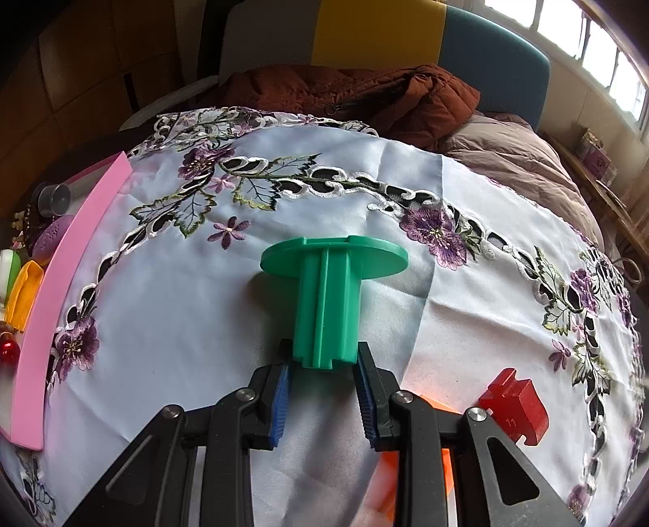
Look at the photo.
depth check: the brown jacket at x=345, y=97 vs the cloth at x=203, y=324, which is farther
(a) the brown jacket (b) the cloth
a

depth check: point x=501, y=196 vs the red block at x=515, y=410, which is farther
(a) the red block at x=515, y=410 (b) point x=501, y=196
b

depth check: point x=381, y=490 vs point x=138, y=326, which is farther
(a) point x=138, y=326 (b) point x=381, y=490
a

depth check: point x=264, y=119 vs the green plastic spool at x=329, y=292, which is farther
(a) the green plastic spool at x=329, y=292 (b) point x=264, y=119
b

depth check: point x=123, y=317 vs point x=488, y=216, which is farther
(a) point x=123, y=317 (b) point x=488, y=216
b

Depth to point x=295, y=76, please.
(a) 0.477 metres (b) 0.246 metres (c) 0.127 metres
a

